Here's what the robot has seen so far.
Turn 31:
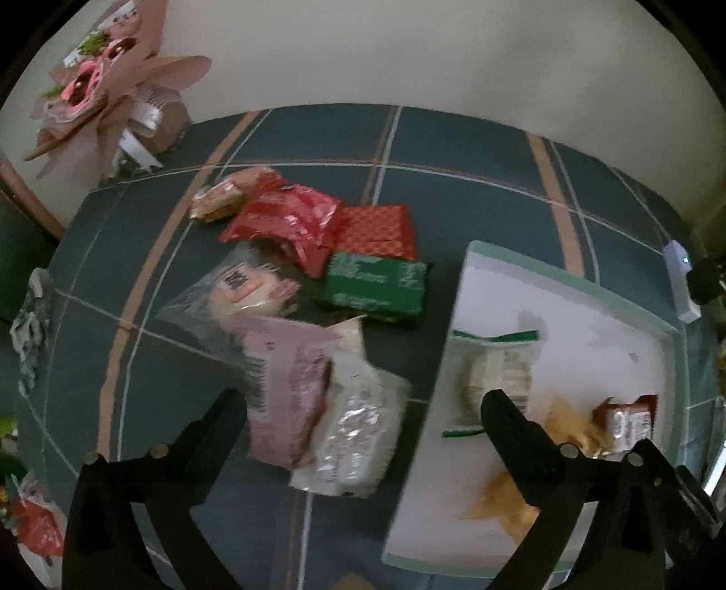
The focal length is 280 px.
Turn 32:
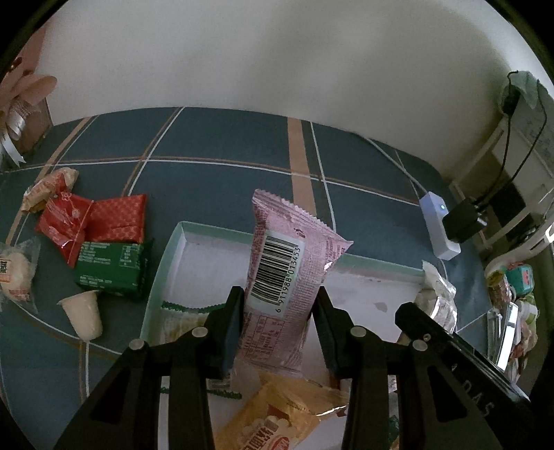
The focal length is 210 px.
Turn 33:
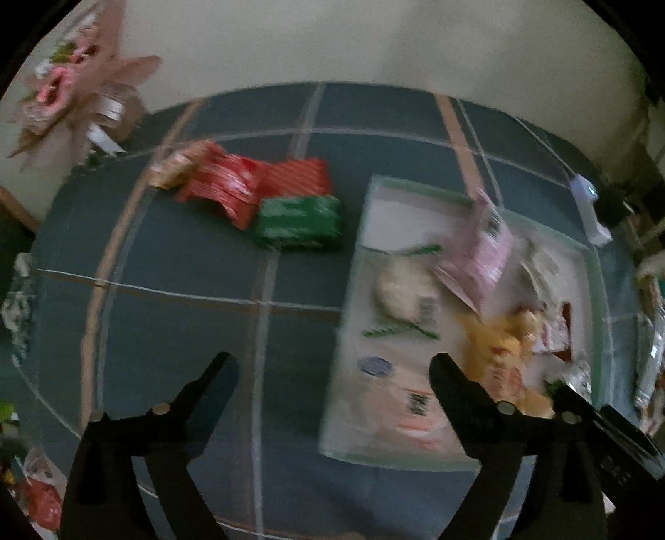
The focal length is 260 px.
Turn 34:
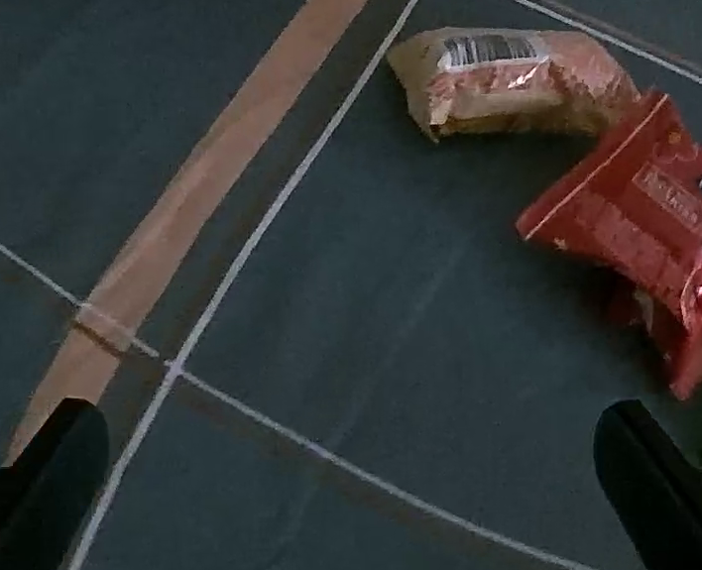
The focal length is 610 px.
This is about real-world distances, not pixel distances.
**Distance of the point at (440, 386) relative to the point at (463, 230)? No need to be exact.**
The distance is about 6 cm.

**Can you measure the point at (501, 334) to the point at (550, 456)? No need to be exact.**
Approximately 5 cm.

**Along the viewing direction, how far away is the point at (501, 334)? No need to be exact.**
Roughly 21 cm.

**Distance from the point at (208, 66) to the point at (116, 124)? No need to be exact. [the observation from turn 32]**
The distance is about 19 cm.

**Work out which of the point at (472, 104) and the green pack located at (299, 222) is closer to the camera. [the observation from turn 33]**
I'd say the green pack located at (299, 222).

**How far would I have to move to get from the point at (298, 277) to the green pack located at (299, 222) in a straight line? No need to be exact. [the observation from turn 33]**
About 5 cm apart.

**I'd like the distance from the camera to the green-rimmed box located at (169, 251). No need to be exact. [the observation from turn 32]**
It's 15 cm away.

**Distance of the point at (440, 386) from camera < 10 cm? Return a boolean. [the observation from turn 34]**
False

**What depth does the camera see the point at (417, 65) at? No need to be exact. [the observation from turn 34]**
Estimated at 21 cm.

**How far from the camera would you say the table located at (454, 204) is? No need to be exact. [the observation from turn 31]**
24 cm or so.

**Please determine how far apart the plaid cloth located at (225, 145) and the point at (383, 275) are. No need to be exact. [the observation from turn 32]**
Just about 25 cm.

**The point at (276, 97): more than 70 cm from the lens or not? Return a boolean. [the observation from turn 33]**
False

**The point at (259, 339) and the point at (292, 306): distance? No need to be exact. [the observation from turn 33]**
It's about 4 cm.

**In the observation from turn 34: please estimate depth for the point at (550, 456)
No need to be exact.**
About 19 cm from the camera.

